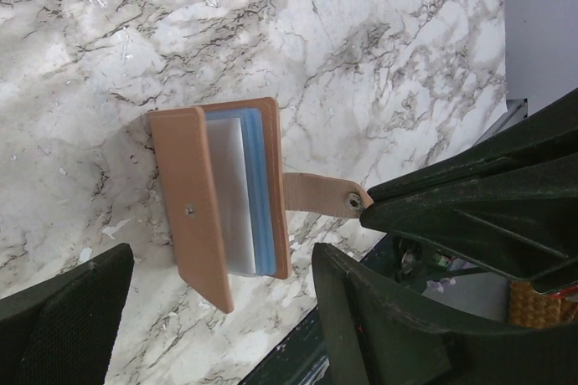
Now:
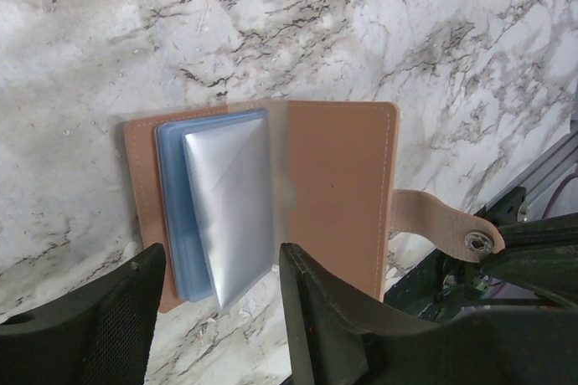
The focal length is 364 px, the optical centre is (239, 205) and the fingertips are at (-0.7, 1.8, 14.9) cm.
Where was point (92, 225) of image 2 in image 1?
[47, 236]
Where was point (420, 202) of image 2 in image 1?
[305, 179]
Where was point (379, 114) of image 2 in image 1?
[263, 107]
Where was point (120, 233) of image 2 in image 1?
[73, 240]
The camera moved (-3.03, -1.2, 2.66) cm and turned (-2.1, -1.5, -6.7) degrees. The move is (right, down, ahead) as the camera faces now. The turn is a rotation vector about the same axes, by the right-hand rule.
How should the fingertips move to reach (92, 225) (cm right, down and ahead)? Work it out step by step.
In image 1: (47, 236)
Lens distortion: small
Corrected for the turn = (47, 236) rotated by (2.1, 1.5, 6.7) degrees = (58, 201)
Parallax in x = 58 - 92 = -34 px
Pixels from centre = 58 - 239 = -181 px
Depth = (focal length × move right - pixels from centre × move ahead) / parallax = (364 × (-3.03) - (-181) × 2.66) / (-34) = (-1102.92 - (-481.46)) / (-34) = -621.46 / (-34) = 18.3 cm
Right of the camera = (x - centre x) × depth / focal length = (92 - 239) × 18.3 / 364 = -7.4 cm
Down from the camera = (y - centre y) × depth / focal length = (225 - 205) × 18.3 / 364 = 1.0 cm
Offset = (right, down, depth) - fingertips = (-7.4, 1.0, 18.3) - (-0.7, 1.8, 14.9) = (-6.7, -0.8, 3.4) cm
Is that point where the fingertips would close? no
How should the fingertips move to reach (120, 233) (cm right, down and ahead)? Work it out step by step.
In image 1: (73, 240)
Lens distortion: small
Corrected for the turn = (73, 240) rotated by (2.1, 1.5, 6.7) degrees = (83, 208)
Parallax in x = 83 - 120 = -37 px
Pixels from centre = 83 - 239 = -156 px
Depth = (focal length × move right - pixels from centre × move ahead) / parallax = (364 × (-3.03) - (-156) × 2.66) / (-37) = (-1102.92 - (-414.96)) / (-37) = -687.96 / (-37) = 18.6 cm
Right of the camera = (x - centre x) × depth / focal length = (120 - 239) × 18.6 / 364 = -6.1 cm
Down from the camera = (y - centre y) × depth / focal length = (233 - 205) × 18.6 / 364 = 1.4 cm
Offset = (right, down, depth) - fingertips = (-6.1, 1.4, 18.6) - (-0.7, 1.8, 14.9) = (-5.4, -0.4, 3.7) cm
Is that point where the fingertips would close? no
